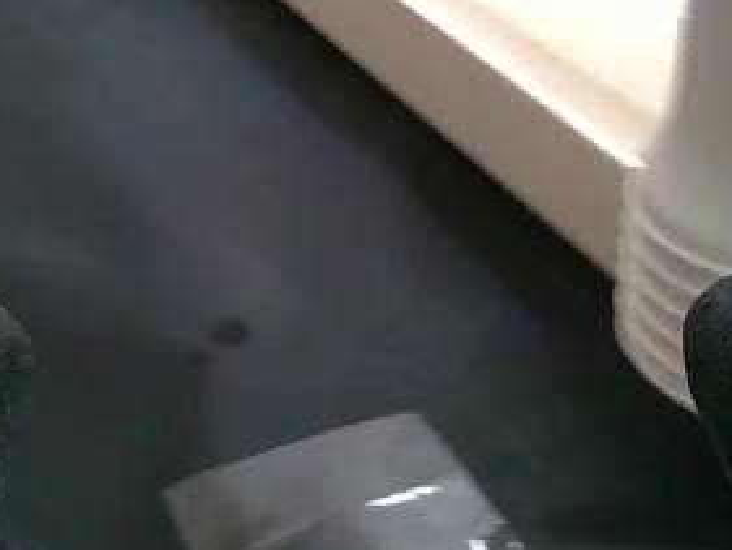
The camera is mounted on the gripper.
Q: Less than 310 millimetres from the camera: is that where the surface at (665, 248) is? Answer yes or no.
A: Yes.
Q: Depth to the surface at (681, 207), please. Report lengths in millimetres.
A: 144
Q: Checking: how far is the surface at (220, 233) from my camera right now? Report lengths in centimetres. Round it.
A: 26
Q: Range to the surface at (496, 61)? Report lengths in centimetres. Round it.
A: 25
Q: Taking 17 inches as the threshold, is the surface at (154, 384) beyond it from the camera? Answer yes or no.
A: No.
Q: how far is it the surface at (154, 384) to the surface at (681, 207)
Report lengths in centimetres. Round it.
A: 13
